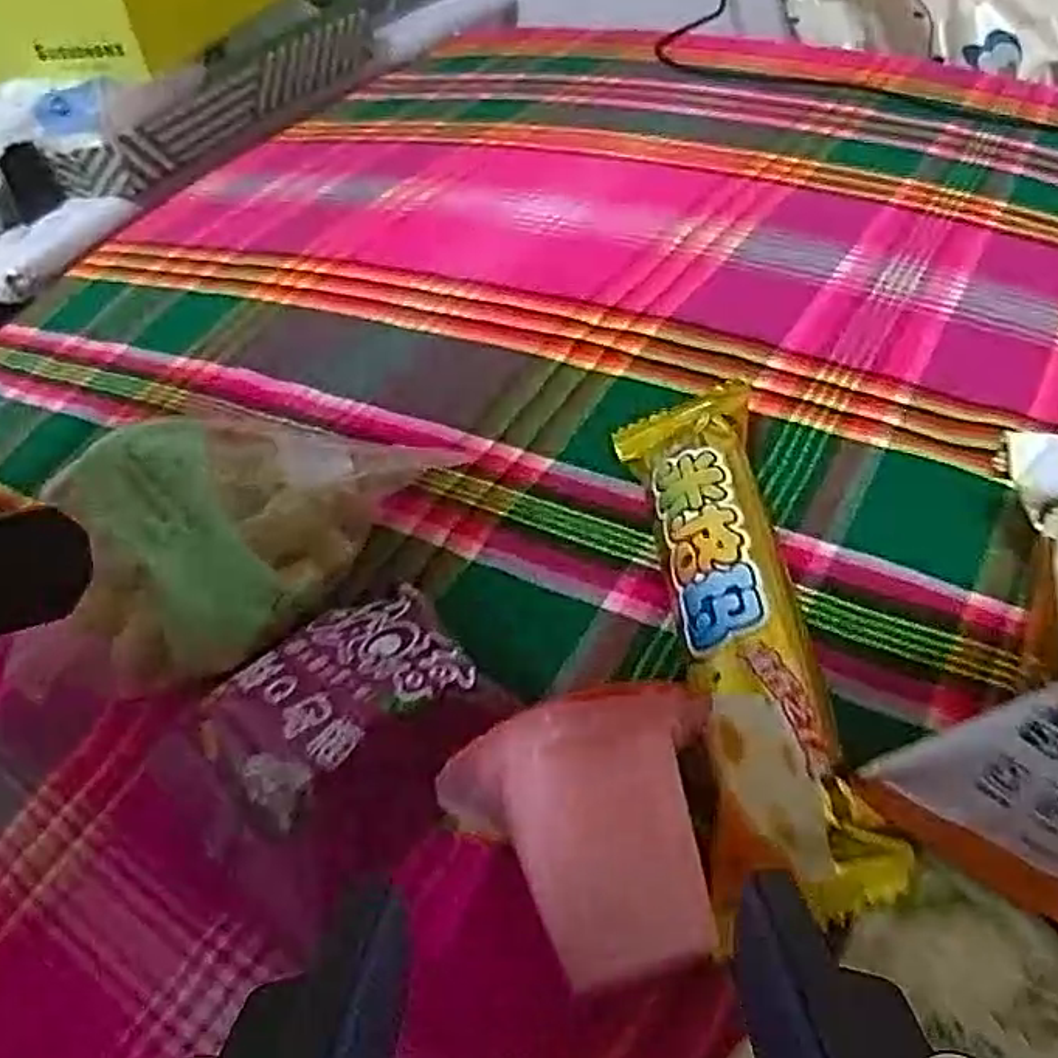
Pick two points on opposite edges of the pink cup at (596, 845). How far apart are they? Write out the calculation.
Actual size ≈ 4.4 cm
Edge pixels: (557, 699), (632, 977)
Size in pixels = sqrt((632 - 557)^2 + (977 - 699)^2) = 288 px
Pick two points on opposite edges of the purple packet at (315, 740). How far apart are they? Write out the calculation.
Actual size ≈ 4.6 cm
Edge pixels: (244, 666), (415, 844)
Size in pixels = sqrt((415 - 244)^2 + (844 - 666)^2) = 247 px
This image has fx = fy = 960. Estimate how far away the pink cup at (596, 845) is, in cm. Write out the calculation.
Depth = focal length * actual size / size in pixels = 960 * 4.4 / 288 = 14.7 cm
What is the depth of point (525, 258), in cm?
31.4
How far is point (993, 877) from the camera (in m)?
0.140
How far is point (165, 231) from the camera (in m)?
0.392
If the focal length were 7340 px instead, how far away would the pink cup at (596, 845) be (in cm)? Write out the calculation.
Depth = focal length * actual size / size in pixels = 7340 * 4.4 / 288 = 112.1 cm
